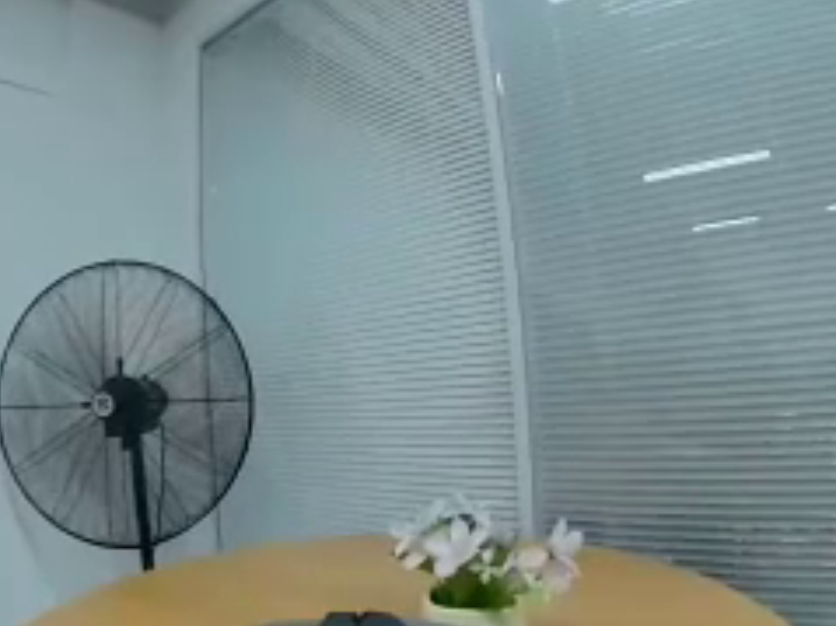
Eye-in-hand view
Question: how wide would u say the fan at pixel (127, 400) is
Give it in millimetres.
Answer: About 706 millimetres across.

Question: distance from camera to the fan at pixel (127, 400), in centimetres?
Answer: Its depth is about 134.6 centimetres.

